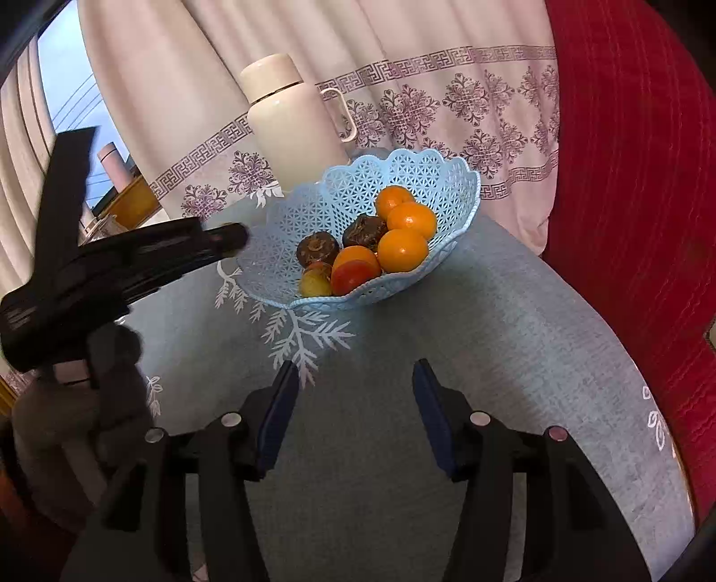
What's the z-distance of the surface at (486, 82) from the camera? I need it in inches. 19.5
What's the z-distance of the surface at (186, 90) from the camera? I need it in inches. 16.0
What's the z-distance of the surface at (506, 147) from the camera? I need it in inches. 25.5
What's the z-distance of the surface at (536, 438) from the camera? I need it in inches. 2.5
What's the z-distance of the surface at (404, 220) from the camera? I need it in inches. 8.3
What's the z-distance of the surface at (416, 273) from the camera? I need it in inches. 5.7
